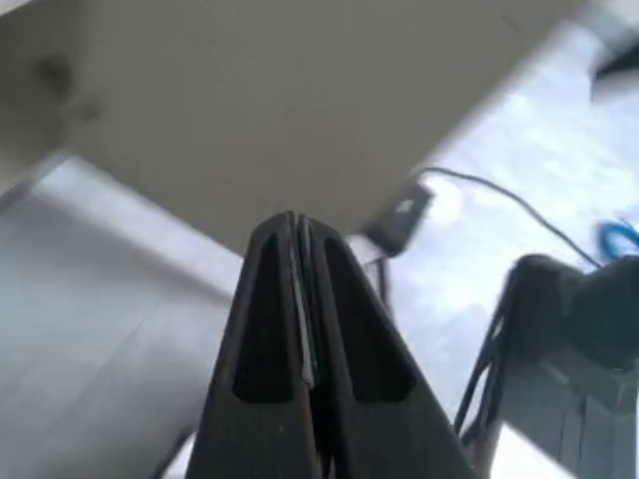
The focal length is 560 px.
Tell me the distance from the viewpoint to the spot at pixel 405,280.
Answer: ~1044 millimetres
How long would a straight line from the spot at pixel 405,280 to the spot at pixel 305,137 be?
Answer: ~514 millimetres
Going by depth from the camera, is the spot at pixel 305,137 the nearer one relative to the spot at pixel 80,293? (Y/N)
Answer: Y
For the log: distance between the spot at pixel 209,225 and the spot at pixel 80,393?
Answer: ~290 millimetres
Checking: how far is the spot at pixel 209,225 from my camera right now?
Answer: ~750 millimetres
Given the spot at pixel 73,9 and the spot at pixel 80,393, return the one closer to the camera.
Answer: The spot at pixel 73,9
